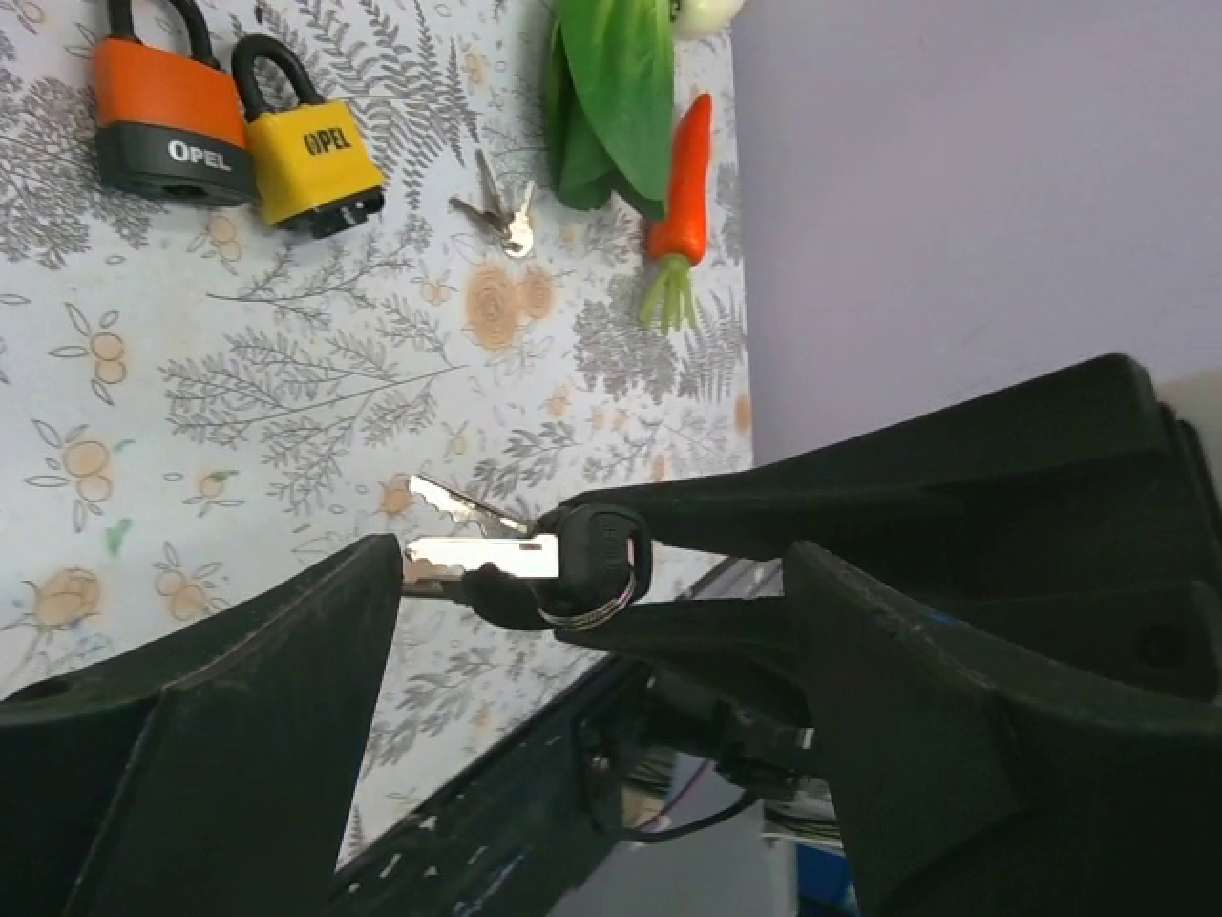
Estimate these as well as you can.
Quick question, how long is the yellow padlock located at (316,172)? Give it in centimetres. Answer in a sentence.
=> The longest measurement of the yellow padlock located at (316,172) is around 7.0 centimetres.
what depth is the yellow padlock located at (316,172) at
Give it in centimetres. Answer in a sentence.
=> Along the camera's viewing axis, the yellow padlock located at (316,172) is 27.1 centimetres out.
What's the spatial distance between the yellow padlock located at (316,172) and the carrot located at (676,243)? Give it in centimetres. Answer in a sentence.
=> A string stretched from the yellow padlock located at (316,172) to the carrot located at (676,243) would measure 29.6 centimetres.
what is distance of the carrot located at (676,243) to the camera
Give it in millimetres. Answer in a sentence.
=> In this image, the depth of the carrot located at (676,243) is roughly 517 millimetres.
